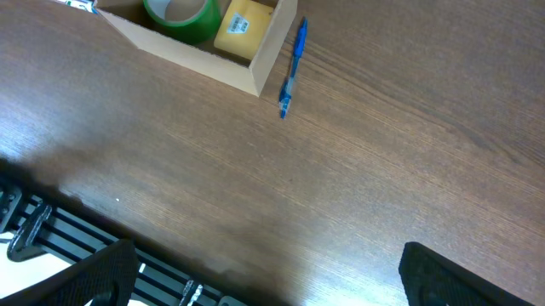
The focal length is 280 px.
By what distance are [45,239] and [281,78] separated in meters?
0.386

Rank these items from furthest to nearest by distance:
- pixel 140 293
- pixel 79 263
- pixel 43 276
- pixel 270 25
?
pixel 43 276 → pixel 140 293 → pixel 270 25 → pixel 79 263

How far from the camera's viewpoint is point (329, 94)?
383 millimetres

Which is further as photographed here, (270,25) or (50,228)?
(50,228)

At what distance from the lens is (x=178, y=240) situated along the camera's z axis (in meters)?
0.378

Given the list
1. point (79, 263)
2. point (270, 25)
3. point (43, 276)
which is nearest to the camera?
point (79, 263)

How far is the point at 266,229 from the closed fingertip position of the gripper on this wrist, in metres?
0.288

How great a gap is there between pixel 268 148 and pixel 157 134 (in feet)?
0.522

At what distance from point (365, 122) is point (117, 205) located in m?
0.363

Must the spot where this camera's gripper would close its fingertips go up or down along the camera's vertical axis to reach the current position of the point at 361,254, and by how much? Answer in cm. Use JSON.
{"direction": "down", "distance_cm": 10.1}

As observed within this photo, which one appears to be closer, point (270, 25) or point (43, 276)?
point (270, 25)

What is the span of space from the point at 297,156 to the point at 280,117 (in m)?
0.059

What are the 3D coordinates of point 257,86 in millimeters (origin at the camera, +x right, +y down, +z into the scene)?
(-16, -85, 355)

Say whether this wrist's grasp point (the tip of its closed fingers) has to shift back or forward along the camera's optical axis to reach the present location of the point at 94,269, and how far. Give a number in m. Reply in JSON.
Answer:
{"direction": "back", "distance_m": 0.022}

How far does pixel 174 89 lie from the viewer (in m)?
0.393

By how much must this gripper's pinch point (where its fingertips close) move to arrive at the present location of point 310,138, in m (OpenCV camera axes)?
(0.055, -0.054, 0.285)

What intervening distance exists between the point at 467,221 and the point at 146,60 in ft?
1.632

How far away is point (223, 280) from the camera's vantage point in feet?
1.219

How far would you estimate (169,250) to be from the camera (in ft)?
1.239

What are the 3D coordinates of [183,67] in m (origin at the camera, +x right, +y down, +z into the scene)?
(-0.124, -0.122, 0.396)

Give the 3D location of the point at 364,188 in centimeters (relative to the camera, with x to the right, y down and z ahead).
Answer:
(12.7, 4.9, 37.2)

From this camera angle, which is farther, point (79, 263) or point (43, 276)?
point (43, 276)

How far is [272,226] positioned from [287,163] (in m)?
0.087

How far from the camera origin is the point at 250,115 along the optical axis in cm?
38.6

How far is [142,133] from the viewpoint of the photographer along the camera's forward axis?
391 millimetres

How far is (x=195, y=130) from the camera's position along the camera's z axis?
388 mm

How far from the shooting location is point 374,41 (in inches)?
15.21
